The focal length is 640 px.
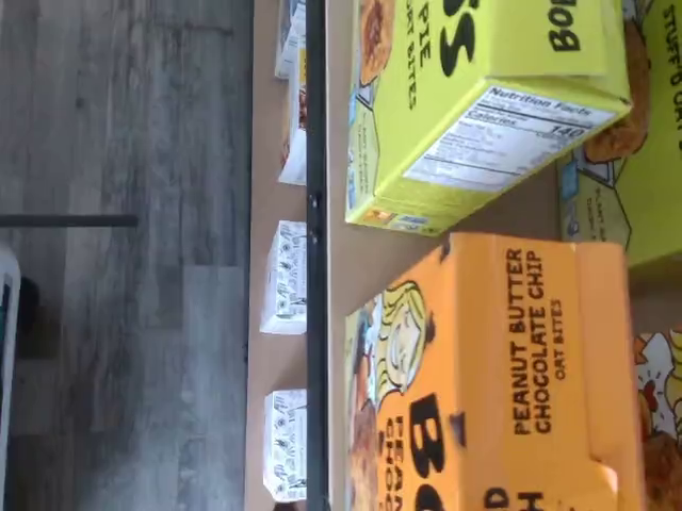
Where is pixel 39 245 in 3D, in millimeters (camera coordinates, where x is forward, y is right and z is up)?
(979, -469, 33)

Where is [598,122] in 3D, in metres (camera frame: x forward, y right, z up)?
(0.201, 0.077, 0.045)

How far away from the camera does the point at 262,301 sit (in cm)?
92.7

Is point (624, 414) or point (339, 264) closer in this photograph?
point (624, 414)

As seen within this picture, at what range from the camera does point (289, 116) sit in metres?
0.898

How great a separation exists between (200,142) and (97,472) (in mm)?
532

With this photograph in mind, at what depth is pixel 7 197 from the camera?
98.8 cm

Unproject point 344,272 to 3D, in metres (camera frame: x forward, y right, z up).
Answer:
(0.314, -0.003, -0.002)

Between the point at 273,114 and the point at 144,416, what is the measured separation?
50.1 centimetres

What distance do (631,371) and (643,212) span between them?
0.448ft

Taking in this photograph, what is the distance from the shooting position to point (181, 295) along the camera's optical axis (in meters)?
1.003

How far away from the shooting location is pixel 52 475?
91.0cm

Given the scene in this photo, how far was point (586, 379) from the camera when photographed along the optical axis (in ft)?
0.553

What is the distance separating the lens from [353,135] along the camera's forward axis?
12.23 inches

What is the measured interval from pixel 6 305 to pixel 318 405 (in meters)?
0.496

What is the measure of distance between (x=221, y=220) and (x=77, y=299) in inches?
9.70

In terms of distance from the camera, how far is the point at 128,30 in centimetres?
108.9

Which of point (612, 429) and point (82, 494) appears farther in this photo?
point (82, 494)

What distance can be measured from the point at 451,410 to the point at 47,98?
1058 mm

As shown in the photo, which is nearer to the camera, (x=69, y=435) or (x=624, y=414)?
(x=624, y=414)

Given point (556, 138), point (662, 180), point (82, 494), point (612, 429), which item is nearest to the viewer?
point (612, 429)

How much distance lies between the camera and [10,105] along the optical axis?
1022 millimetres

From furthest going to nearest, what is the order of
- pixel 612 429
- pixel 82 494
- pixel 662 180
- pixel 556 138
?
pixel 82 494, pixel 662 180, pixel 556 138, pixel 612 429
